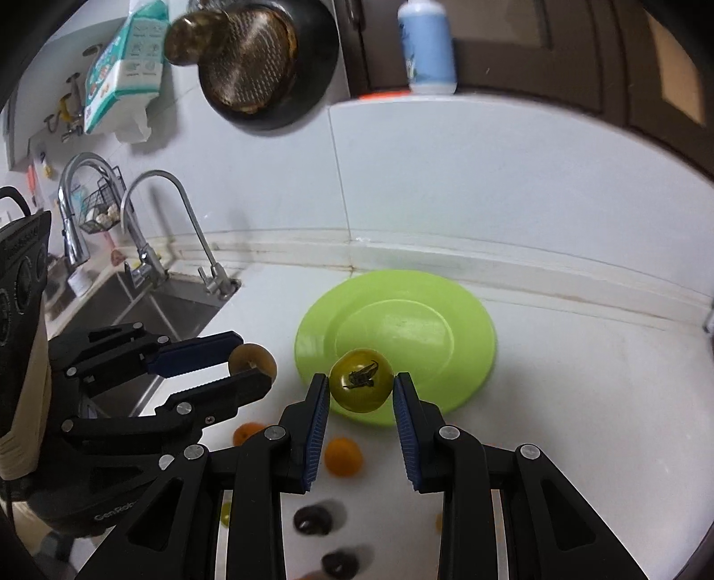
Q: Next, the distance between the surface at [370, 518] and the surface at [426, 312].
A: 23.7 cm
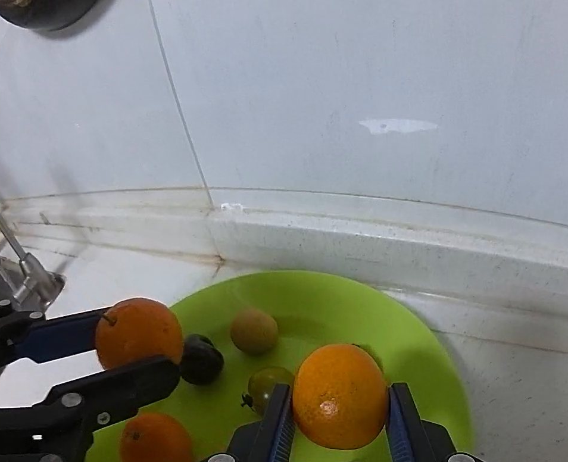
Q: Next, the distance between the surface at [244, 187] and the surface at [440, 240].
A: 14.0 cm
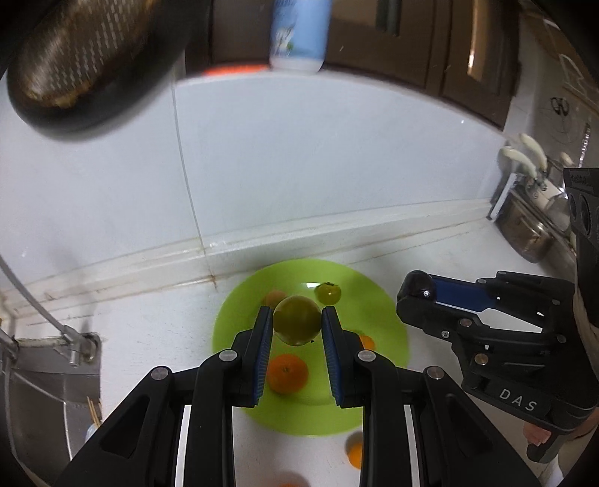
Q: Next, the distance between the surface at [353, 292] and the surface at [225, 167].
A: 21.3 cm
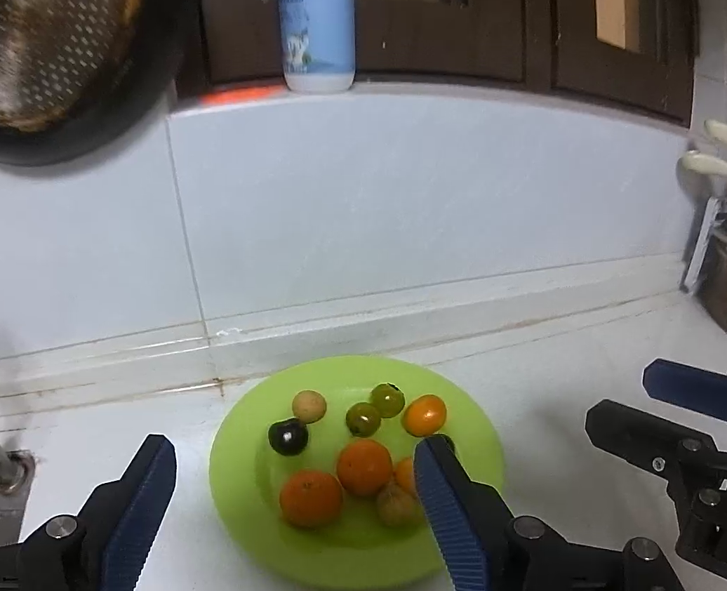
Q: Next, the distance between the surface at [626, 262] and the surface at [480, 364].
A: 29.0 cm
